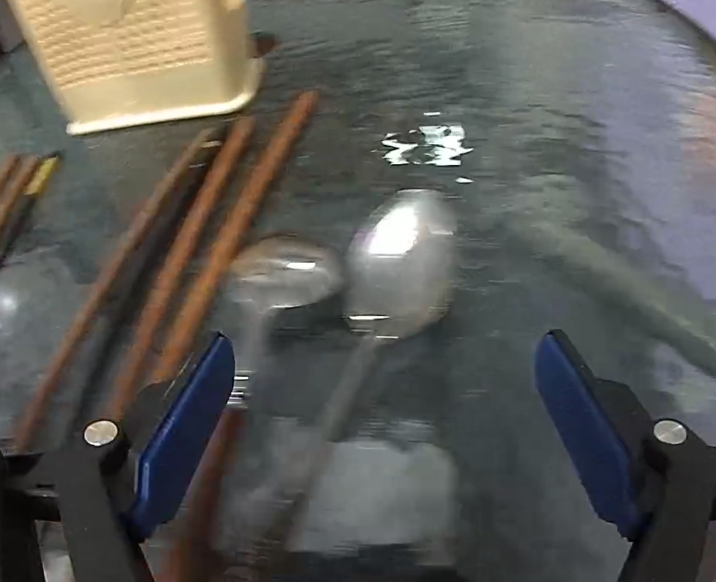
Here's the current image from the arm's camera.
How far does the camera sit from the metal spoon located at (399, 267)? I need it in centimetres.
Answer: 16.0 cm.
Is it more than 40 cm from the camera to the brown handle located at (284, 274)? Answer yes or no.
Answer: No.
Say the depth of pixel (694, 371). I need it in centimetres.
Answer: 14.1 cm.
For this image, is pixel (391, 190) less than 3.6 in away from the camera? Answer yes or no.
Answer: No.
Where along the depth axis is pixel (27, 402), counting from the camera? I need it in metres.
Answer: 0.159 m.
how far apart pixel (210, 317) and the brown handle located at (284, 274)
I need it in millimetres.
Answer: 36 mm.
